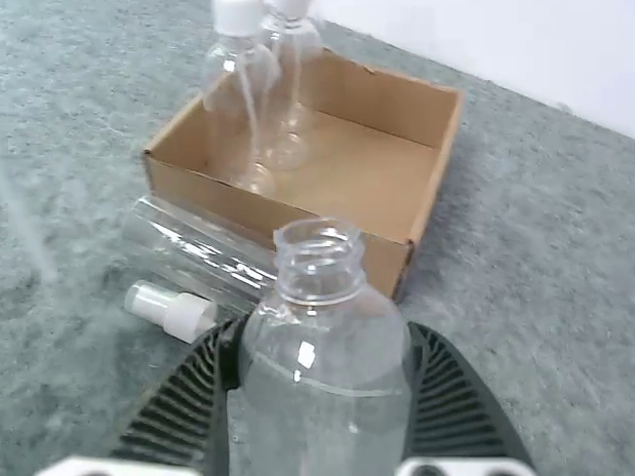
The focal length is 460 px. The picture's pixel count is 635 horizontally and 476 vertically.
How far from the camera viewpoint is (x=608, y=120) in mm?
405

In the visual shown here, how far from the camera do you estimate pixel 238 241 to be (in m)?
0.278

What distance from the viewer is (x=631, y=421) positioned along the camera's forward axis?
9.14 inches

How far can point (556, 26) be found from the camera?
1.280ft

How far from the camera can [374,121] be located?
36.8cm

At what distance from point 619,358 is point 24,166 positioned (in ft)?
1.225

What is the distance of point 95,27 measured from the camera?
0.414 meters

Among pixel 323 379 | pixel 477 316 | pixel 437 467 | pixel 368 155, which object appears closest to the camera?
pixel 437 467

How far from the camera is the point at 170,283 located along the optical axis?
0.844ft

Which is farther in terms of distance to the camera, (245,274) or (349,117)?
(349,117)

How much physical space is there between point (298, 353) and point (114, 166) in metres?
0.246

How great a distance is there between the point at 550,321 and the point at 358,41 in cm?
33.2

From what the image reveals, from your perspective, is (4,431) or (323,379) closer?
(323,379)

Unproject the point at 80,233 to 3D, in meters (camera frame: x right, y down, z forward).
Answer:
(-0.137, -0.003, 0.272)

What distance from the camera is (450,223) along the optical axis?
0.303m

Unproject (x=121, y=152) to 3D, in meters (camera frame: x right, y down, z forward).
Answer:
(-0.132, -0.058, 0.317)

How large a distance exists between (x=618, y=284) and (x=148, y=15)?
0.442 metres

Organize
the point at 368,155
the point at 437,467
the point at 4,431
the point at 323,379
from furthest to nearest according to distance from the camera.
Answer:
the point at 368,155, the point at 4,431, the point at 323,379, the point at 437,467

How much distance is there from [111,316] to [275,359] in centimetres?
16.2

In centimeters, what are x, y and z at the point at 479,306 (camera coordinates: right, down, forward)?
(9.4, 3.9, 26.6)

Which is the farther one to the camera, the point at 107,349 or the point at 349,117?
the point at 349,117

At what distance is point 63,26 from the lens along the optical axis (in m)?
0.411

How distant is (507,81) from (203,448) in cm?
44.0
